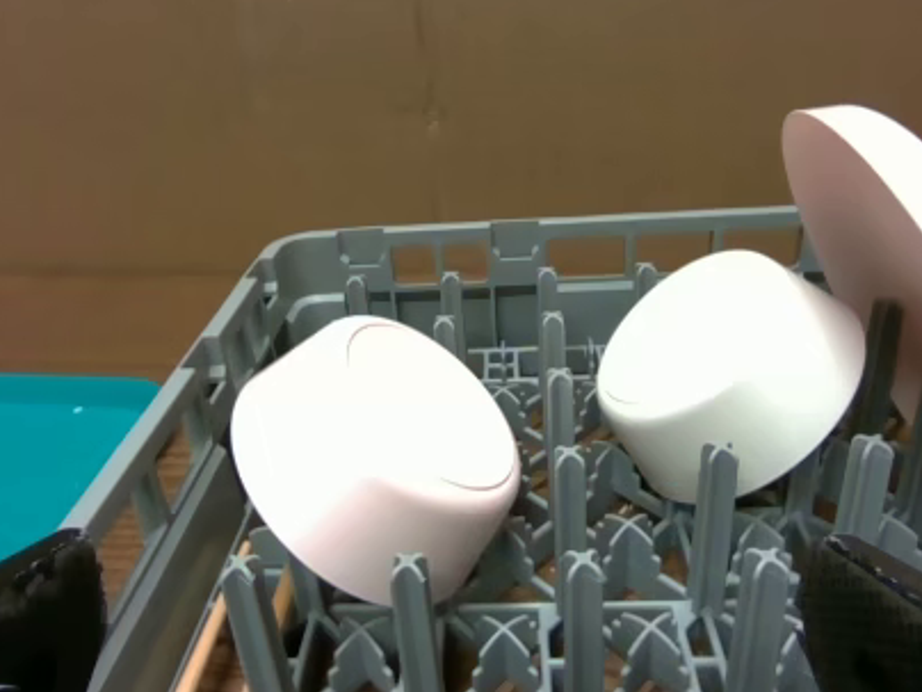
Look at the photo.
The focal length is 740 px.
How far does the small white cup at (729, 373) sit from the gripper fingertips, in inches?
About 8.5 inches.
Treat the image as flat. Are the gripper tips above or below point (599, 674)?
Above.
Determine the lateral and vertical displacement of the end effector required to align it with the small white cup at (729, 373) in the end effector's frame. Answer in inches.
4.1 inches to the right / 2.8 inches down.
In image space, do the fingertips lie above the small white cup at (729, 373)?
No.
